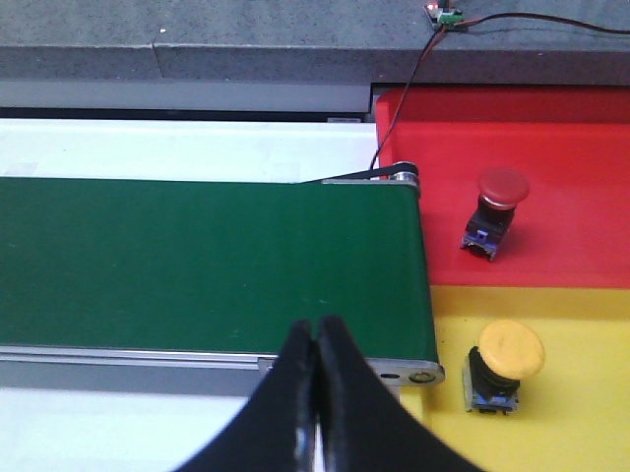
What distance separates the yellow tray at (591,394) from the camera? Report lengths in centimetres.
34.5 cm

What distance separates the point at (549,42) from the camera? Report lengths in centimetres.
47.1 cm

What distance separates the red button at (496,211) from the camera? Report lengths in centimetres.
37.9 cm

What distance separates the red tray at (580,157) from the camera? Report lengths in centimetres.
50.0 cm

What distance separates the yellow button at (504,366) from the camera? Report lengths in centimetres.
28.5 cm

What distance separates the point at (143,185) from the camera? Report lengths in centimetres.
39.4 cm

